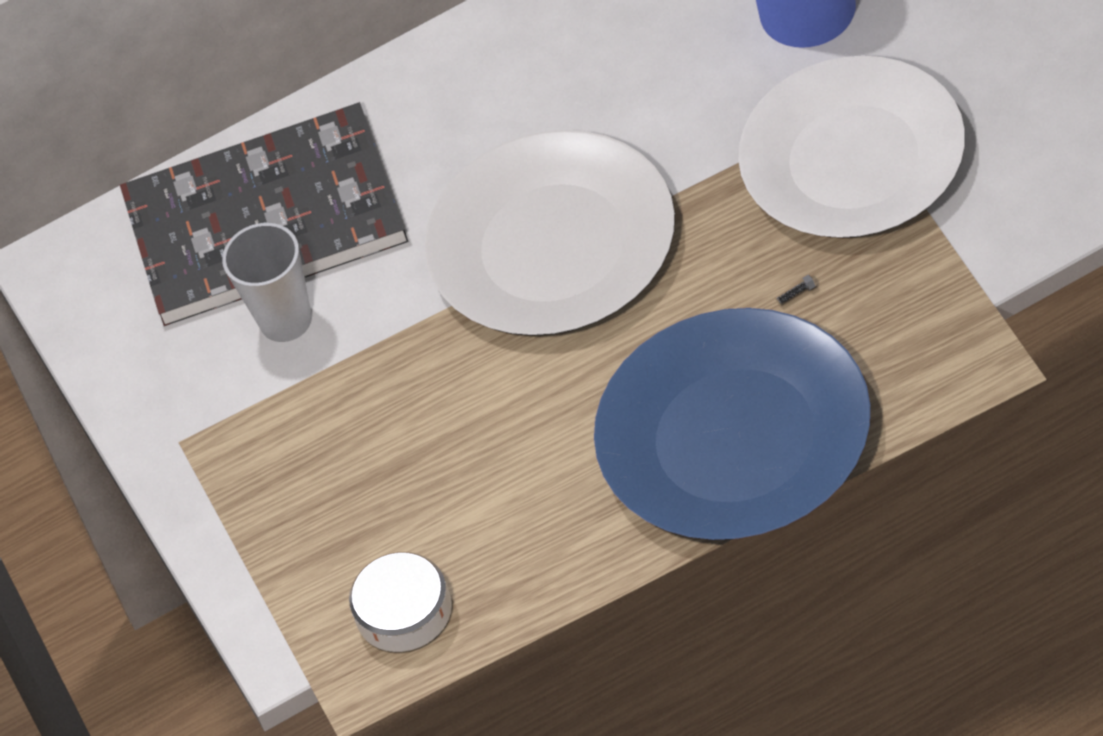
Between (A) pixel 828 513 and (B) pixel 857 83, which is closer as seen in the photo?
(B) pixel 857 83

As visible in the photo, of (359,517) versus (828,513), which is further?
(828,513)

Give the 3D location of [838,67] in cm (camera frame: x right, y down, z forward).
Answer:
(26.3, -27.5, 431.2)

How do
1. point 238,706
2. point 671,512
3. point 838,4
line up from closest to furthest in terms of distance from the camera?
point 671,512
point 838,4
point 238,706

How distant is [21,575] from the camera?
5.191m

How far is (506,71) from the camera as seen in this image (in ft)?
14.454

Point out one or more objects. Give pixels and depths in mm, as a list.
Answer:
- can (400, 601): 4041 mm
- cup (270, 279): 4272 mm

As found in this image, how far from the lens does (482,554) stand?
13.440 feet

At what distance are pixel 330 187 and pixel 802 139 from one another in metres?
0.437

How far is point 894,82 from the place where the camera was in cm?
429.6

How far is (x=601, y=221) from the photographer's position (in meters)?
4.278

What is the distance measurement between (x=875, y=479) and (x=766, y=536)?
0.134 meters

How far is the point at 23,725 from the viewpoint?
5.076 meters

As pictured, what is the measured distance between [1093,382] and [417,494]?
117.7cm

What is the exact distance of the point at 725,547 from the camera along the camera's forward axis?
504.6cm

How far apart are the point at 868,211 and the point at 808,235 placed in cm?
5.8

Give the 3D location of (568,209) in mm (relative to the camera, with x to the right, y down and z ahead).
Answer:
(15, -144, 4292)

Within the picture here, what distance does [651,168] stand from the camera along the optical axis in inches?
168.50
